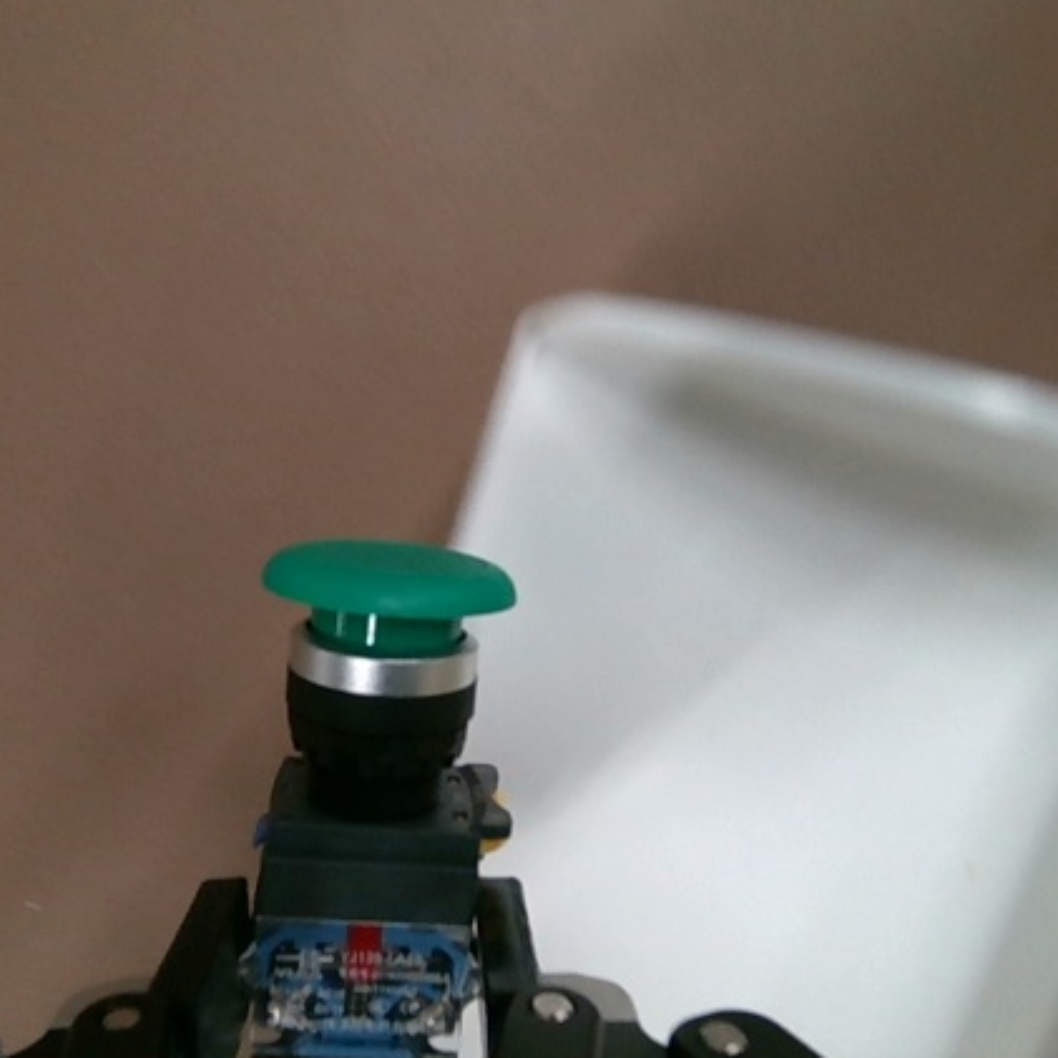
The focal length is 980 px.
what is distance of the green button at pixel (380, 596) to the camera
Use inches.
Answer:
Somewhere near 5.5 in.
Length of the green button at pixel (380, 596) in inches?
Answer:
1.3 in, roughly.
